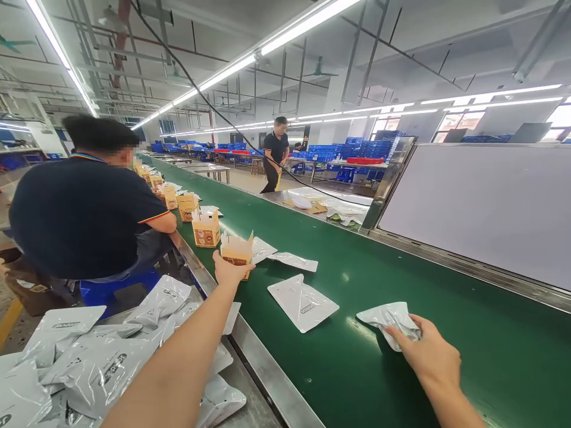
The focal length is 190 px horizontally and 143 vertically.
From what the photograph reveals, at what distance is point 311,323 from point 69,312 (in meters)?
0.514

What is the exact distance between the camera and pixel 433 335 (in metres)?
0.351

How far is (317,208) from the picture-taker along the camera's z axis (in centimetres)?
111.6

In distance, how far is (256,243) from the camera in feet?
2.105

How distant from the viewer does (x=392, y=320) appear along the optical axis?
40.3 cm

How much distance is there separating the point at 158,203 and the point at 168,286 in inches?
18.08

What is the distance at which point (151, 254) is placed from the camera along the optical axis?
829mm

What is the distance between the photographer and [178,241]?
0.733m

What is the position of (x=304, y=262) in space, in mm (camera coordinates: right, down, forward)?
(54, 196, 577)

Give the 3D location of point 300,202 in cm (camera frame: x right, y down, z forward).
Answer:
(8.7, -9.0, 117.9)

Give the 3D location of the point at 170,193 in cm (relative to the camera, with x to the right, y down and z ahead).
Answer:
(-62.5, -14.8, 94.6)

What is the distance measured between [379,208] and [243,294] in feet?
2.172

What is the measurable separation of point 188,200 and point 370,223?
0.797 meters

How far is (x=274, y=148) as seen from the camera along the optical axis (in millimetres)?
2656

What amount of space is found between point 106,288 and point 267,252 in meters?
0.825

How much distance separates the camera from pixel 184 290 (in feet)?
1.278

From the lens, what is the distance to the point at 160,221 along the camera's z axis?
0.652 meters
